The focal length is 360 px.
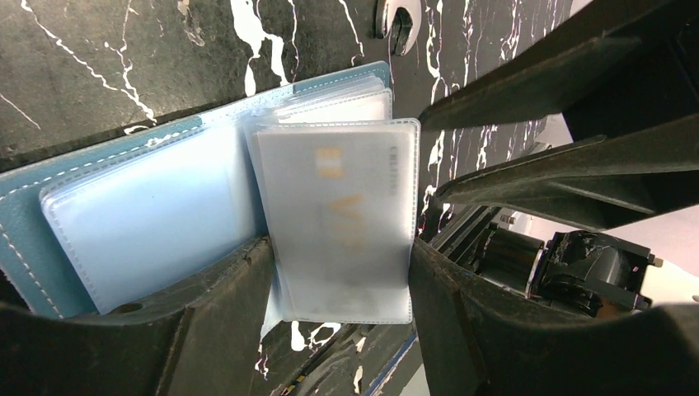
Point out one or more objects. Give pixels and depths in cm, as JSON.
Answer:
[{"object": "open card holder", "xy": [49, 206], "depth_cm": 8.1}, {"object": "sleeved credit card", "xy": [342, 190], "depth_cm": 12.6}]

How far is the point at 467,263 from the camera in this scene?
0.387 meters

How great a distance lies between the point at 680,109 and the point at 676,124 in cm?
3.5

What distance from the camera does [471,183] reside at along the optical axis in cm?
13.3

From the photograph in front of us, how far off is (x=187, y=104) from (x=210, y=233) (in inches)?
1.66

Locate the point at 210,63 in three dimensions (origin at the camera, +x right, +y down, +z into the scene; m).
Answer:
(-0.043, -0.044, 0.114)

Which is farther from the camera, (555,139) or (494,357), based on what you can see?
(555,139)

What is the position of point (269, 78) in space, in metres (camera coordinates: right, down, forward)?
(-0.028, -0.046, 0.133)

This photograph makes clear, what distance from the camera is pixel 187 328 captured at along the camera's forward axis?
0.231 feet

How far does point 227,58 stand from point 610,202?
5.96 inches

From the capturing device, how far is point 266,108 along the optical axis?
0.129m

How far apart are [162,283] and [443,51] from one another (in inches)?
8.33

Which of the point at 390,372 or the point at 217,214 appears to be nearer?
the point at 217,214

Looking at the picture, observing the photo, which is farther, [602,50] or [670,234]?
[670,234]

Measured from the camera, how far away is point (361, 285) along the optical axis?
0.146m

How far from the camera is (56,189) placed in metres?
0.082

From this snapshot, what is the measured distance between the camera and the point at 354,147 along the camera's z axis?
0.118 metres

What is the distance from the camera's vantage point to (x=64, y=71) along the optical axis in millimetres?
86
